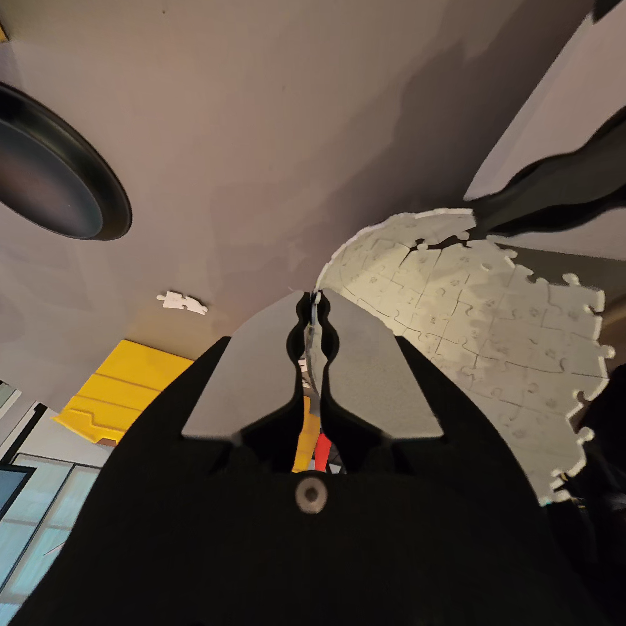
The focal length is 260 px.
Input: Is the spot at (279, 76) or the spot at (40, 425) the nearer one? Reply in plain English.
Output: In this photo, of the spot at (279, 76) and the spot at (40, 425), the one closer to the camera is the spot at (279, 76).
Input: Depth of the spot at (257, 342) from the viewer in cm? Reply in plain English.
Output: The estimated depth of the spot at (257, 342) from the camera is 9.1 cm.
Input: Can you tell how far the spot at (19, 577) is from the camera in cm? Reply in plain English.
Output: The distance between the lens and the spot at (19, 577) is 310.9 cm.
Input: Given the spot at (58, 390) and the spot at (118, 133), return the one closer to the camera. Reply in plain English.
Output: Between the spot at (118, 133) and the spot at (58, 390), the nearer to the camera turns out to be the spot at (118, 133).
Input: Give me the depth of the spot at (487, 300). Measure in cm. Reply in plain English.
Output: The z-distance from the camera to the spot at (487, 300) is 15.2 cm.
Input: what's the real distance the spot at (487, 300) to the spot at (279, 76)
Measure in cm. Reply in plain English.
Output: The estimated distance from the spot at (279, 76) to the spot at (487, 300) is 15.2 cm.
Input: Between the spot at (118, 133) and the spot at (257, 342), what's the distance in cm? Reply in plain English.
Output: The real-world distance between the spot at (118, 133) and the spot at (257, 342) is approximately 13.5 cm.
